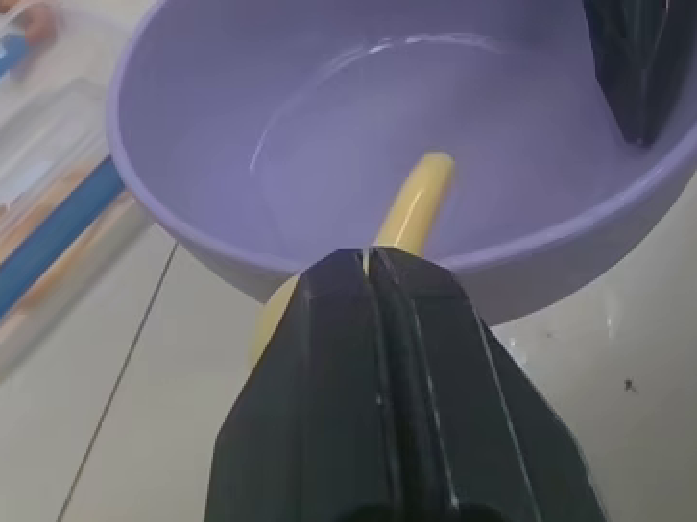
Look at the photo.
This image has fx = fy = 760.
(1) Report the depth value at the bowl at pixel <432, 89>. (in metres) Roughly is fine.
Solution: I'd estimate 0.21 metres.
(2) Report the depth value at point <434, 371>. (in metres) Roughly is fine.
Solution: I'd estimate 0.07 metres.
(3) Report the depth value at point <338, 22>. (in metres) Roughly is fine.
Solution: I'd estimate 0.22 metres.
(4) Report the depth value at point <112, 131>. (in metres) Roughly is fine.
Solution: I'd estimate 0.16 metres.
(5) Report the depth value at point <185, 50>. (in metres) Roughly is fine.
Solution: I'd estimate 0.19 metres.
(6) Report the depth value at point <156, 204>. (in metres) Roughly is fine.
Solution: I'd estimate 0.15 metres.
